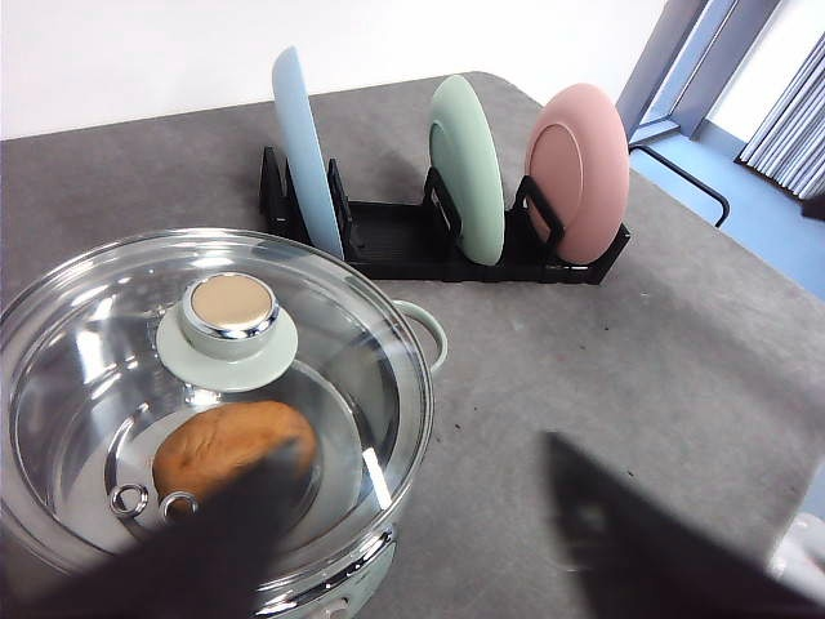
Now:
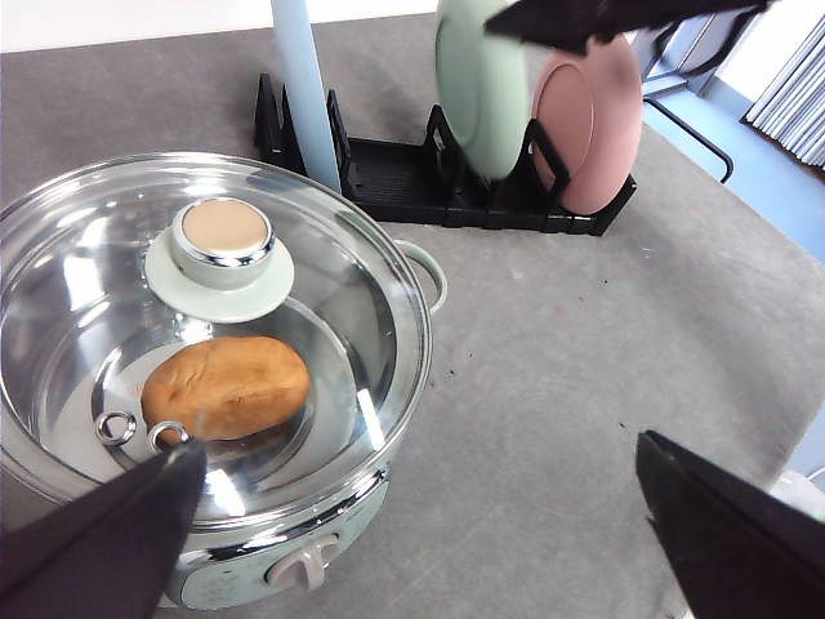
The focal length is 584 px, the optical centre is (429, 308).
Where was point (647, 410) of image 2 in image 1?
[655, 457]
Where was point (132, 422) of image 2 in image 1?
[144, 494]
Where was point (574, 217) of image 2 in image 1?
[571, 267]
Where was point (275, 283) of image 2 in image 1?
[279, 351]
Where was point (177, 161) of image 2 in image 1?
[186, 237]
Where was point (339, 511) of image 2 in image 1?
[348, 574]
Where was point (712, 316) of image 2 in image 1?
[714, 359]
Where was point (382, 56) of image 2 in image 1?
[379, 122]
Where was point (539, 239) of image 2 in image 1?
[538, 289]
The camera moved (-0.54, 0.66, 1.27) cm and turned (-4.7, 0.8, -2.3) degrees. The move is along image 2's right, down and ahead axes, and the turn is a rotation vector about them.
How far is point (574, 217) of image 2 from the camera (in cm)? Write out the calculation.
Match in image 1: (571, 267)
Lens distortion: small
Corrected for the turn = (571, 267) rotated by (4.7, -0.8, 2.3) degrees = (566, 224)
Disparity in x = 566 − 574 = -8 px, too small to triangulate
Depth by eye ≈ 68.8 cm
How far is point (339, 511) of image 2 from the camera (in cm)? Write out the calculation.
Match in image 1: (348, 574)
Lens distortion: small
Corrected for the turn = (348, 574) rotated by (4.7, -0.8, 2.3) degrees = (333, 515)
Disparity in x = 333 − 339 = -6 px, too small to triangulate
Depth by eye ≈ 28.7 cm
